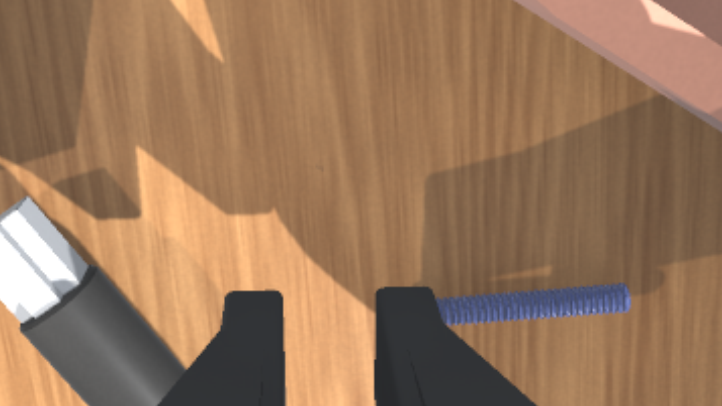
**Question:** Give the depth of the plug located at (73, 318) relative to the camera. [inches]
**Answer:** 5.4 inches

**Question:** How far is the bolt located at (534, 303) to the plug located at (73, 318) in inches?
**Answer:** 2.9 inches

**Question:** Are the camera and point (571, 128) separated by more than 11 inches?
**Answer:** nope

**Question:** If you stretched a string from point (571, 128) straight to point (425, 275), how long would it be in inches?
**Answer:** 1.3 inches

